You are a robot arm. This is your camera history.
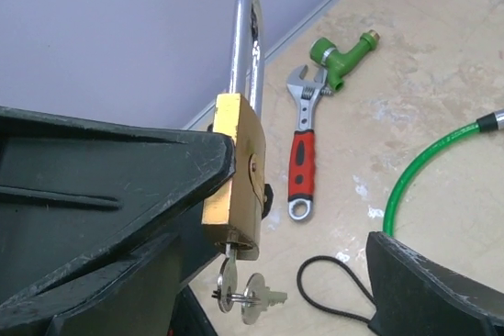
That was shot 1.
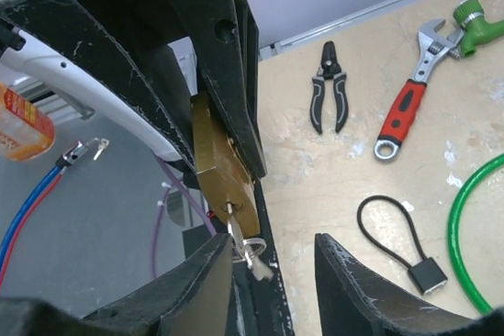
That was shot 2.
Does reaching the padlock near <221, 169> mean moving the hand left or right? Left for the padlock near <221, 169>.
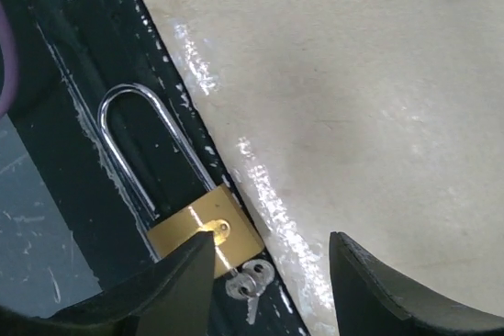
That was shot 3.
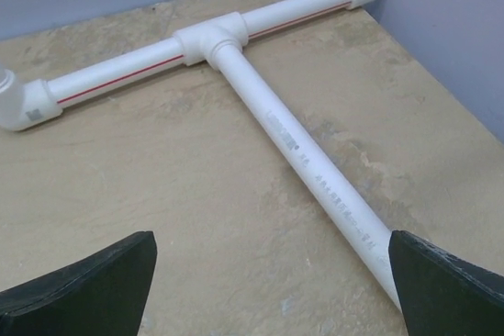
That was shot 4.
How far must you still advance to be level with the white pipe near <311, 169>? 108mm or so.
